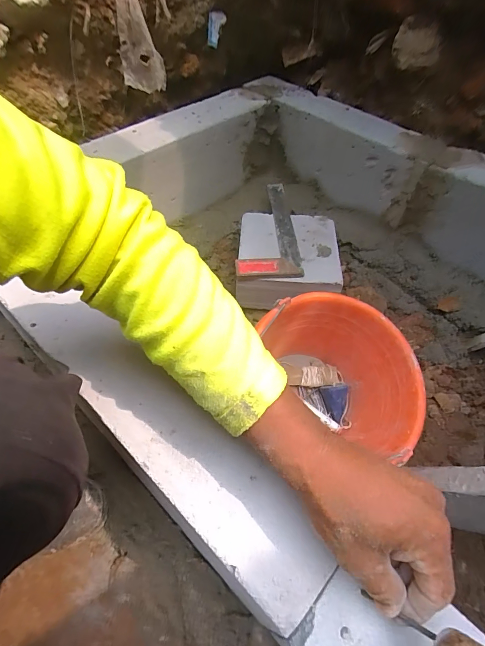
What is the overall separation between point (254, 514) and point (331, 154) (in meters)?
0.75

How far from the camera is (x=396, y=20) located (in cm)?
69.8

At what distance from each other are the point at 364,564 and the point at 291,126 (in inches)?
33.27

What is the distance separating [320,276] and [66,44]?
58.5 cm

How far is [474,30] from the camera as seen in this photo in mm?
643

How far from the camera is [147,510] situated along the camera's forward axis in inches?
17.65

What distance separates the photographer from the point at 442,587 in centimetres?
20.7

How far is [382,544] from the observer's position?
20.8cm

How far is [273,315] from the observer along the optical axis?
1.603 ft

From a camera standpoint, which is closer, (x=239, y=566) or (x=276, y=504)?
(x=239, y=566)

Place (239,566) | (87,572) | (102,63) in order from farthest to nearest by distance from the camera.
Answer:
1. (102,63)
2. (87,572)
3. (239,566)

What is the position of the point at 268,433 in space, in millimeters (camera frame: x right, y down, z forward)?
(17, 73, 233)

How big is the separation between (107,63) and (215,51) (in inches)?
9.07

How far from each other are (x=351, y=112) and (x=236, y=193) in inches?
12.22

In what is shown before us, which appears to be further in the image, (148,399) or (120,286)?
(148,399)

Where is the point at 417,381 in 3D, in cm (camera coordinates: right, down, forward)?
(24.1, 8.1, 48.6)

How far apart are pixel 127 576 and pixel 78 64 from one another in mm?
821

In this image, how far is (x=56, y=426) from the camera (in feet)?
0.63

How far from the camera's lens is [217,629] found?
38.7 cm

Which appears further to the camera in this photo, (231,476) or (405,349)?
(405,349)

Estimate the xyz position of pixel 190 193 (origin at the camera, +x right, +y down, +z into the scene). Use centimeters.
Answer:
(-11.3, -28.5, 77.6)

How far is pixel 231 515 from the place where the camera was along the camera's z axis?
280 millimetres

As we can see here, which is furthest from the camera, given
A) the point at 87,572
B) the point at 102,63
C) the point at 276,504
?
the point at 102,63
